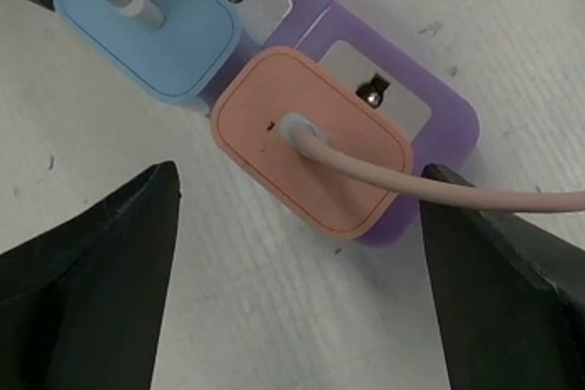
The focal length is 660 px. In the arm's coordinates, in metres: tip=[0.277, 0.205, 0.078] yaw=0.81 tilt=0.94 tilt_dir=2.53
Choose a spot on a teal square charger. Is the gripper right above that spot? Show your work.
Teal square charger: at (174, 61)
Where the gripper would land: (298, 180)
Error right in the image ≈ -0.025 m
Error up in the image ≈ 0.026 m
Image right, in the arm's axes = (cos(yaw), sin(yaw)) = (cos(0.81), sin(0.81)) = (0.689, 0.724)
Image up, in the arm's axes = (-sin(yaw), cos(yaw)) = (-0.724, 0.689)
Move = error right × image right + error up × image up = -0.025 × (0.689, 0.724) + 0.026 × (-0.724, 0.689) = (-0.036, 0.000) m
Goal = tip + move = (0.277, 0.205) + (-0.036, 0.000) = (0.241, 0.205) m
Length of the move = √((-0.036)² + 0.000²) = 0.036 m
Lined up (within 0.02 m)? 0.036 ≥ 0.02, so no
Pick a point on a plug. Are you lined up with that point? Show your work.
Plug: at (281, 82)
Where the gripper would land: (298, 180)
Error right in the image ≈ -0.002 m
Error up in the image ≈ 0.021 m
Image right, in the arm's axes = (cos(yaw), sin(yaw)) = (cos(0.81), sin(0.81)) = (0.689, 0.724)
Image up, in the arm's axes = (-sin(yaw), cos(yaw)) = (-0.724, 0.689)
Move = error right × image right + error up × image up = -0.002 × (0.689, 0.724) + 0.021 × (-0.724, 0.689) = (-0.017, 0.013) m
Goal = tip + move = (0.277, 0.205) + (-0.017, 0.013) = (0.260, 0.218) m
Length of the move = √((-0.017)² + 0.013²) = 0.021 m
Lined up (within 0.02 m)? 0.021 ≥ 0.02, so no
